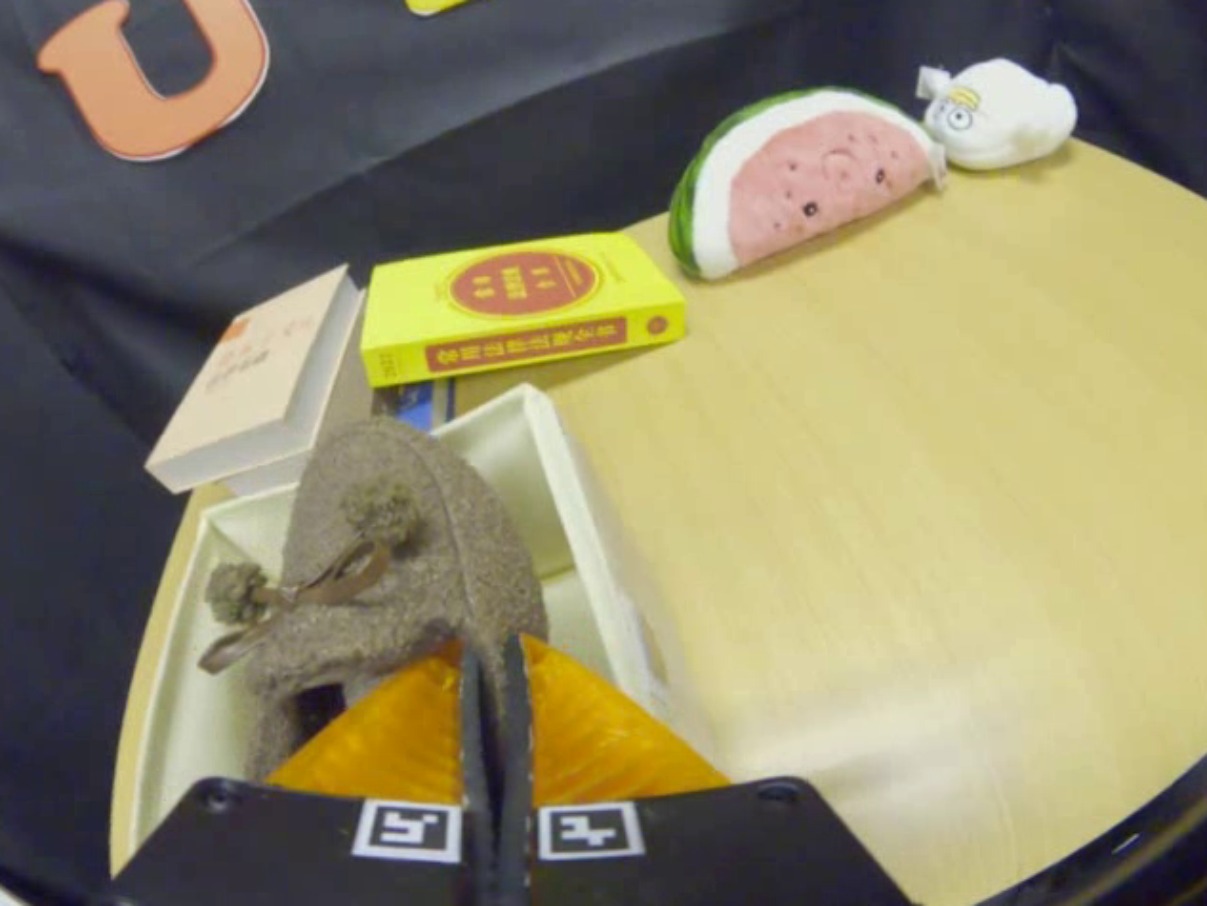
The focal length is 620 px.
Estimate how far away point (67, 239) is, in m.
0.720
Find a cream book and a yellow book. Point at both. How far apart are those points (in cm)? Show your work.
Cream book: pixel (258, 382), depth ≈ 48.1 cm
Yellow book: pixel (521, 306), depth ≈ 50.7 cm
Difference in the image plane ≈ 23.1 cm
Depth difference = 50.7 - 48.1 = 2.6 cm
Straight-line distance = sqrt(difference in the image plane^2 + depth difference^2) = sqrt(23.1^2 + 2.6^2) = 23.2 cm
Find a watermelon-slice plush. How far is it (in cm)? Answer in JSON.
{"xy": [803, 176], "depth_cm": 49.8}
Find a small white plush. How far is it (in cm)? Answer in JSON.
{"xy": [998, 113], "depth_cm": 44.6}
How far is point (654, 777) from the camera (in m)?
0.081
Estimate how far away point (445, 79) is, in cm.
69.0
